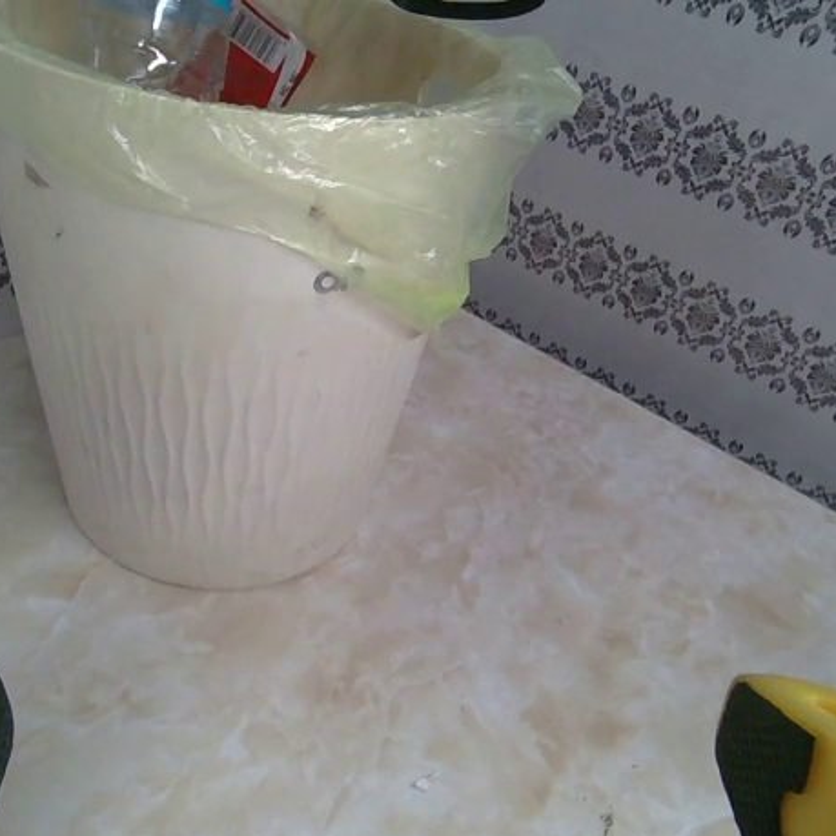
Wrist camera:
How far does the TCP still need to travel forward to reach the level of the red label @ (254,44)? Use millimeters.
384 millimeters

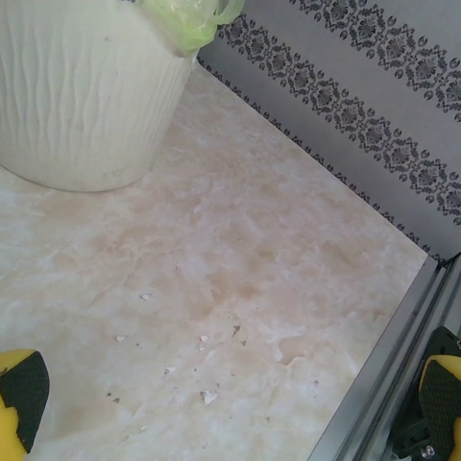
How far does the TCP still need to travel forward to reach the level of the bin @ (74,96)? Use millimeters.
285 millimeters

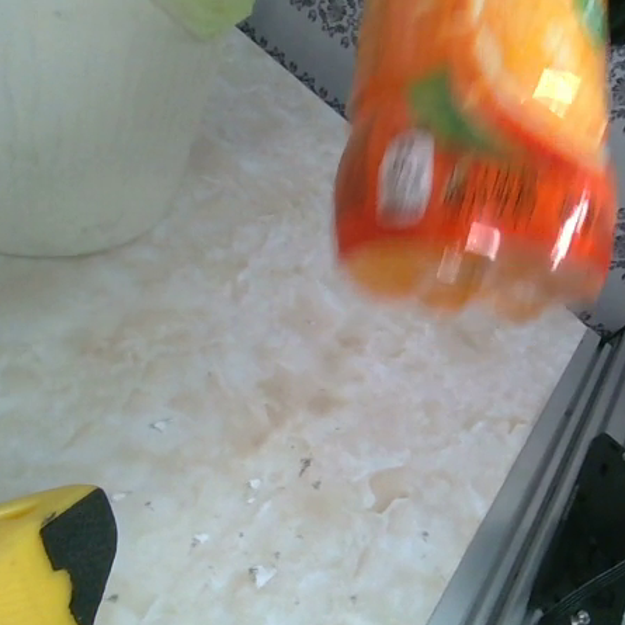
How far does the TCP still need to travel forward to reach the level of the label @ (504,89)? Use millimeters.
47 millimeters

